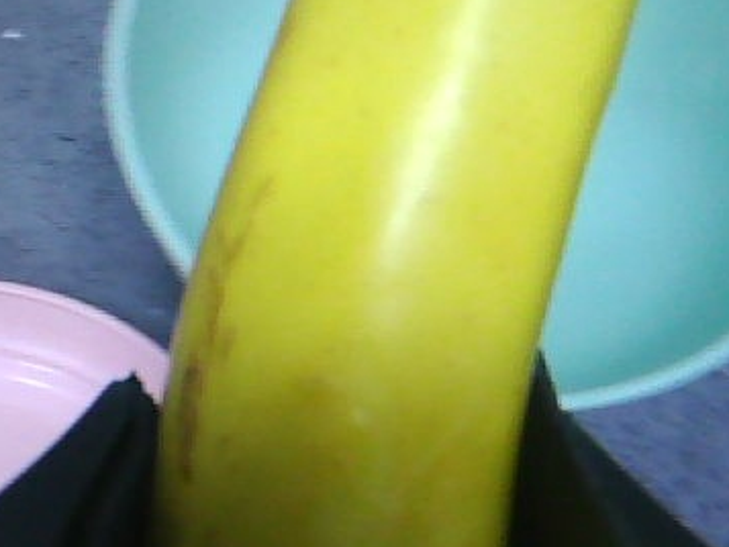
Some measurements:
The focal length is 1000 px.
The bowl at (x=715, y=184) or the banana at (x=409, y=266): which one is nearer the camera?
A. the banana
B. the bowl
A
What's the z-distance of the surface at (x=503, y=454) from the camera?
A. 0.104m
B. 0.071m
A
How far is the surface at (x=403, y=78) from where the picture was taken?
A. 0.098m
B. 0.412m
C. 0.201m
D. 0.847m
A
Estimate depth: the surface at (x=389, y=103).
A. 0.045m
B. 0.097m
B
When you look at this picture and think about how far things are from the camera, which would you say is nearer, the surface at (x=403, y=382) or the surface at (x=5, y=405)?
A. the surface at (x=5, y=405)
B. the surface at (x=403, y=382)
B
